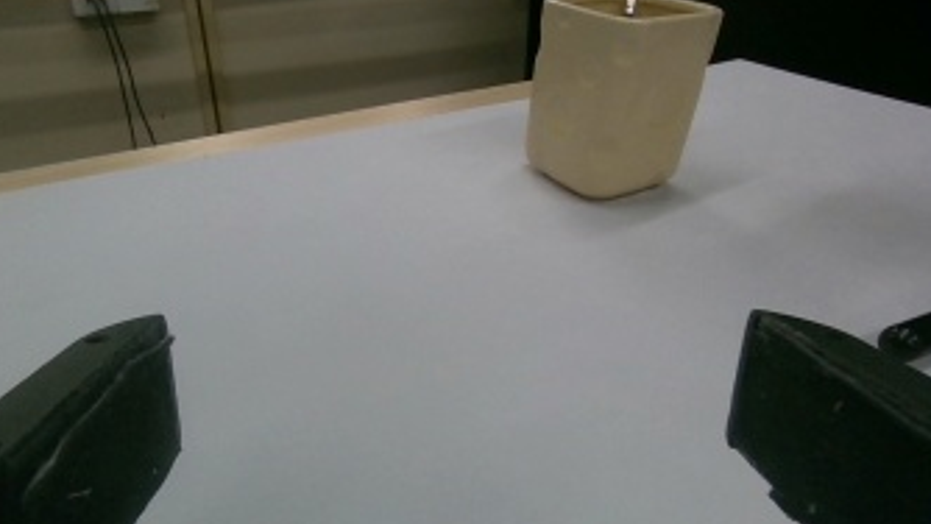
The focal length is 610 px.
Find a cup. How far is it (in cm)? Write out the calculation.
Location: (620, 65)
Endpoints: (607, 196), (631, 16)
Apparent size = √((631 - 607)² + (196 - 16)²) = 182 px
Actual size ≈ 10.3 cm
Distance = focal length · actual size / apparent size = 610 · 10.3 / 182 = 34.5 cm
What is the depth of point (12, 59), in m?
1.227
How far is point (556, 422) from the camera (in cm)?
23.2
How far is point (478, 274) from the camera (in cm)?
31.5
